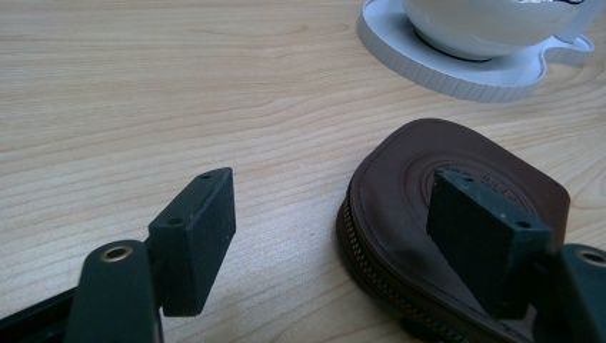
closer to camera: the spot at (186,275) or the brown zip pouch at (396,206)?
The spot at (186,275)
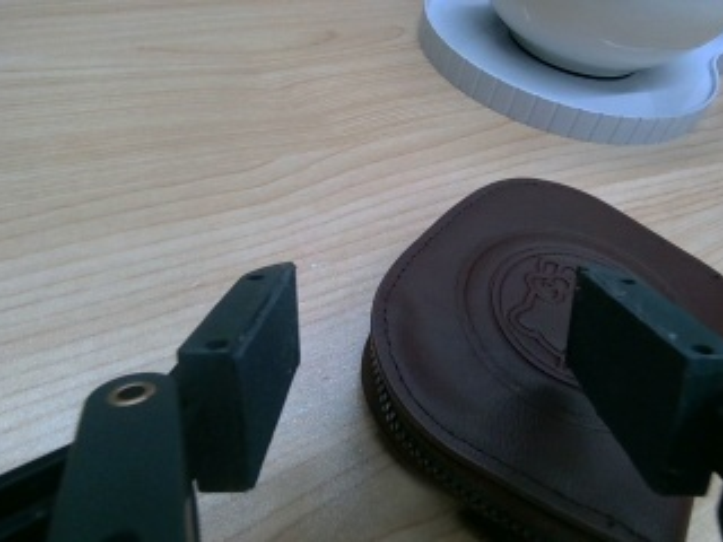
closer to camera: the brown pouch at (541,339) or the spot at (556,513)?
The spot at (556,513)
